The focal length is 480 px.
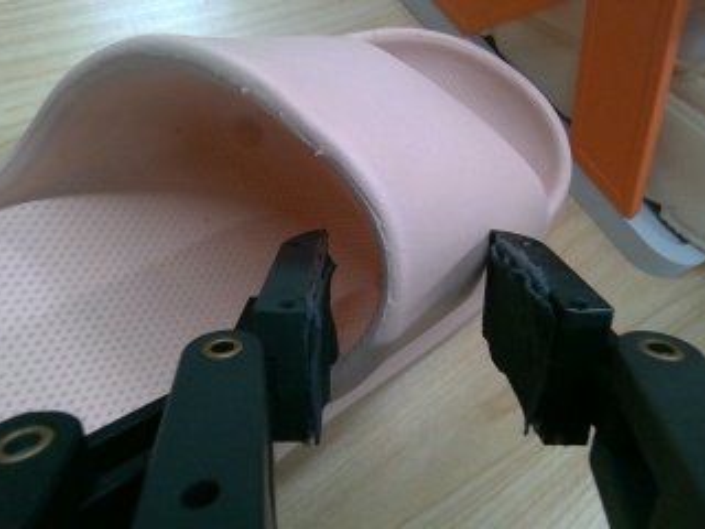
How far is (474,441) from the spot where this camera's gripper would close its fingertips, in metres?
0.063

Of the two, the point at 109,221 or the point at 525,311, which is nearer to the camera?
the point at 525,311

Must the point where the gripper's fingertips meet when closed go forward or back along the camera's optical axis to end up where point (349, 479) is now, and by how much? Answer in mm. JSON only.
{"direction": "forward", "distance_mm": 19}

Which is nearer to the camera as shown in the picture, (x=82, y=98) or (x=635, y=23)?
(x=82, y=98)

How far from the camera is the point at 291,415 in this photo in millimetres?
76

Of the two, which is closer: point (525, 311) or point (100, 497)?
point (100, 497)

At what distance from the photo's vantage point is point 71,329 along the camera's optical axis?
11.6 cm

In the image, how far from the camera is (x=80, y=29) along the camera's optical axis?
0.179 m

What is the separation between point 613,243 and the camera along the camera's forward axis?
0.197 metres

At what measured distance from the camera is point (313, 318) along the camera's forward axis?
7.8cm

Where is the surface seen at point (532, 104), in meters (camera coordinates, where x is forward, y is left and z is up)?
(0.161, -0.061, 0.054)

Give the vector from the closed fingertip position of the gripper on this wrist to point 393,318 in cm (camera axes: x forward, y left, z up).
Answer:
(-2.8, 0.4, -0.2)

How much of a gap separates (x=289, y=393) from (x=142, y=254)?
3.10 inches

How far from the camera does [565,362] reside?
0.242 ft

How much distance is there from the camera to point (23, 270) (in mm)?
119

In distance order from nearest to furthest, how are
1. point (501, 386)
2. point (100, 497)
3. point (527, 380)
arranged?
point (100, 497), point (527, 380), point (501, 386)

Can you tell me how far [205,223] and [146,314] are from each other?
3.3cm

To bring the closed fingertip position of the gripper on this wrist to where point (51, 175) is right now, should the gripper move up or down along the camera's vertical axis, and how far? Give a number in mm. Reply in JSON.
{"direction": "up", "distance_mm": 30}

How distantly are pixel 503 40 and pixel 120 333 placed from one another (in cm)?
19.2

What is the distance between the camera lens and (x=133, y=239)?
0.438ft

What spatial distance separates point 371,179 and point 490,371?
0.101 m

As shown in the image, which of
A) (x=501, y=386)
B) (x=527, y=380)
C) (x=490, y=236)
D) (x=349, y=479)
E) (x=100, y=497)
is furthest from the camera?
(x=501, y=386)

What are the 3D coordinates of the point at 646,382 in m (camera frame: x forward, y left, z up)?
(0.062, -0.039, -0.016)

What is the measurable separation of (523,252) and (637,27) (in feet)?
0.391

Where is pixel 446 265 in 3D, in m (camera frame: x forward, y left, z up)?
(0.094, -0.018, 0.000)

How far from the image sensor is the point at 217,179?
0.141 meters

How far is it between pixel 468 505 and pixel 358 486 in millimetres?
33
